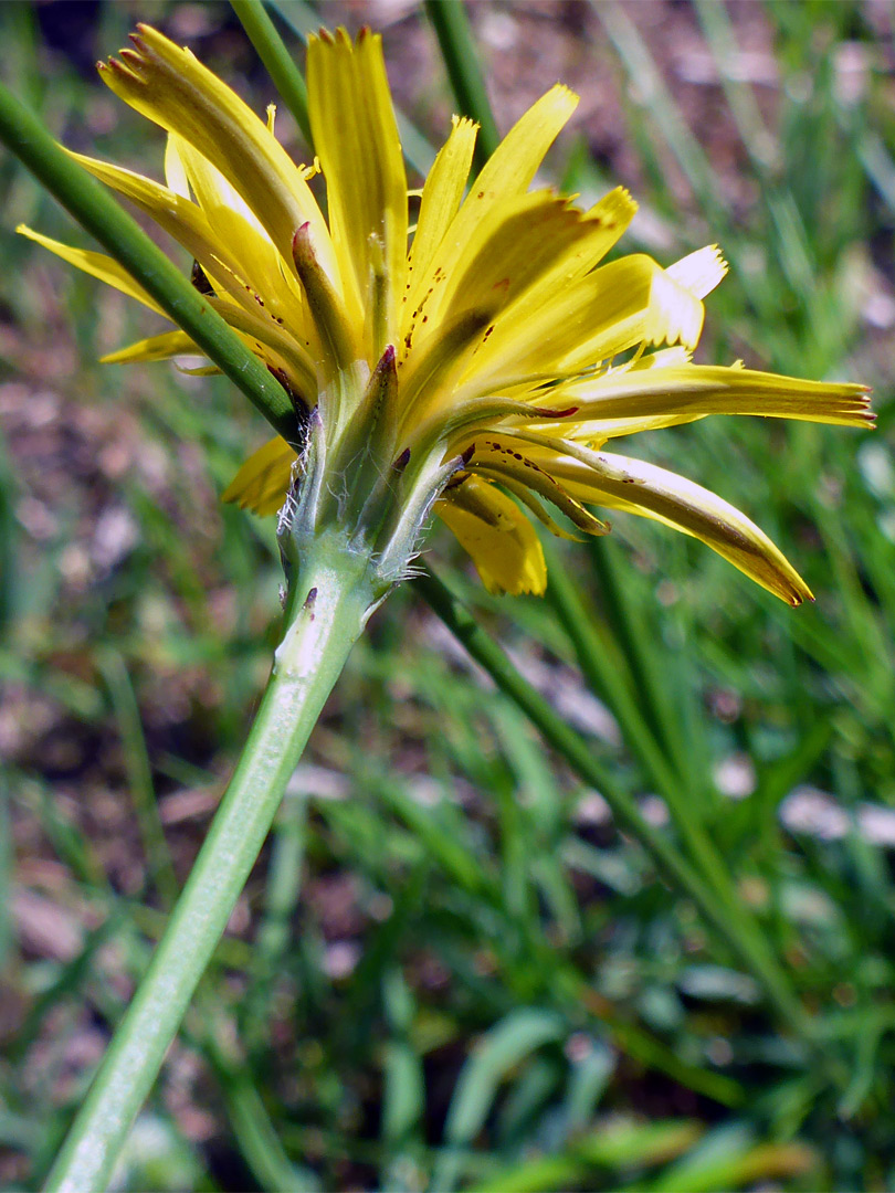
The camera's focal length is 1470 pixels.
How far is the yellow petal near 705,398 from me, looking through this camera (millimetres)? Say it as you would aloud.
Answer: Fifty millimetres
Give the depth of the point at 385,445 relative to the camera. I need it in millimetres. Say it as you would aloud.
Answer: Fifty millimetres
Can you tell if the point at 380,540 is more than 30 millimetres away from the camera?
Answer: Yep
What's the camera's distance to the point at 162,1006 (millimetres)? Say it as you would aloud.
Answer: Forty millimetres
For this image, determine the depth of the point at 452,334. I need it in millimetres. Say it as you would aloud.
Answer: Forty-nine millimetres
How far would I have to move to get from the yellow petal near 705,398 to the point at 162,1006 in a straight line (millimetres)? Say it as you would aloud.
Answer: Twenty-six millimetres
How far are the point at 385,445 and the point at 380,540 from each other (millimetres)? Say it as you would aloud.
Answer: Three millimetres
